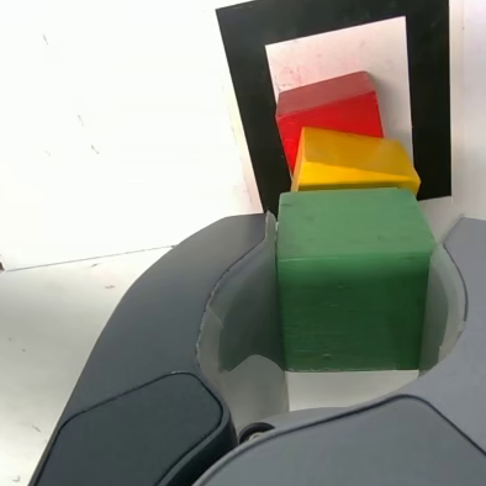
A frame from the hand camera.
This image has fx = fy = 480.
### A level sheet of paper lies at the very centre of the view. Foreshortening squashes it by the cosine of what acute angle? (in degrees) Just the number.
31

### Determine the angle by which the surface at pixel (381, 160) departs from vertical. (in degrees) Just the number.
0

